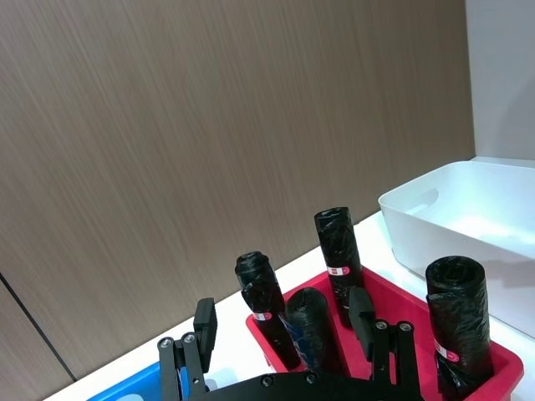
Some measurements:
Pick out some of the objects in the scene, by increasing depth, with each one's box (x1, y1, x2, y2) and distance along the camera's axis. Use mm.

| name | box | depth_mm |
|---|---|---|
| black garbage bag roll | [425, 256, 493, 401] | 244 |
| black garbage bag roll | [283, 287, 348, 375] | 261 |
| black garbage bag roll | [235, 251, 300, 369] | 367 |
| black garbage bag roll | [314, 207, 363, 327] | 403 |
| red plastic bin | [247, 268, 523, 401] | 404 |
| white plastic bin | [379, 161, 535, 338] | 567 |

